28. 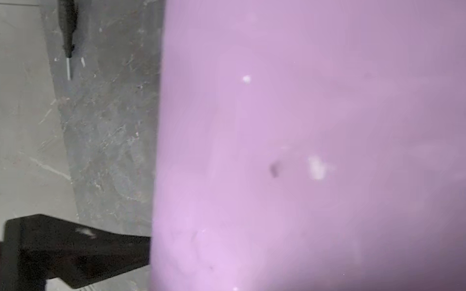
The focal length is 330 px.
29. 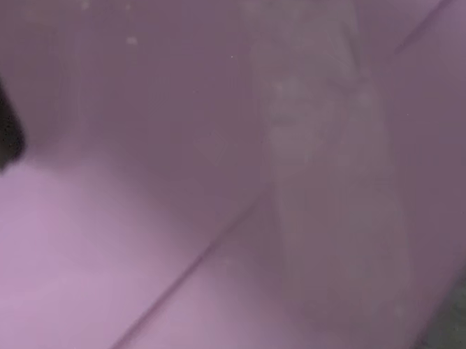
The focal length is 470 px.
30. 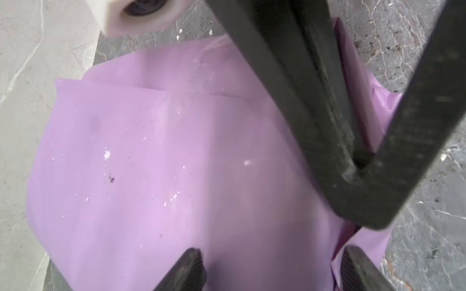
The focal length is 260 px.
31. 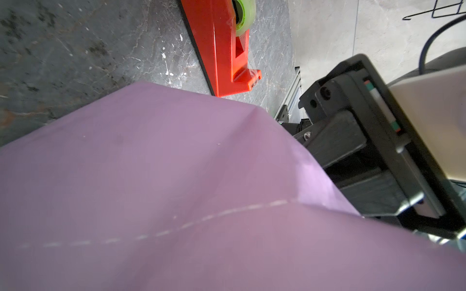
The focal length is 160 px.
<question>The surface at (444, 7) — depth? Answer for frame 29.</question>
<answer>Approximately 9.4 centimeters</answer>
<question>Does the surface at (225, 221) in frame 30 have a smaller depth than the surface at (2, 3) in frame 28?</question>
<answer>Yes</answer>
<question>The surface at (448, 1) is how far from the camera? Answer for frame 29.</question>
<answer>Approximately 9.5 centimeters</answer>
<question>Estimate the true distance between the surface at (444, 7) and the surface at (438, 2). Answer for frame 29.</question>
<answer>Approximately 0.1 centimeters</answer>
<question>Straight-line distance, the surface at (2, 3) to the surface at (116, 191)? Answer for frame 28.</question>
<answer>Approximately 35.5 centimeters</answer>
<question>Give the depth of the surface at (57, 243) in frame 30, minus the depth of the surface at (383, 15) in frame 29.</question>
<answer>9.0 centimeters</answer>
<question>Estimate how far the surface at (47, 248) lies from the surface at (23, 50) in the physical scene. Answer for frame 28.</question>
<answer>Approximately 49.7 centimeters</answer>
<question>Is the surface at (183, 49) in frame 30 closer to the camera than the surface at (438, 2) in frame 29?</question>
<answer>No</answer>
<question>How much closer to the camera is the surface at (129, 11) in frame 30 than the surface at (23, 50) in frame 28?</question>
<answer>45.0 centimeters</answer>
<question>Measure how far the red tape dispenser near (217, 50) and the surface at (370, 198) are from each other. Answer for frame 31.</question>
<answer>Approximately 20.8 centimeters</answer>
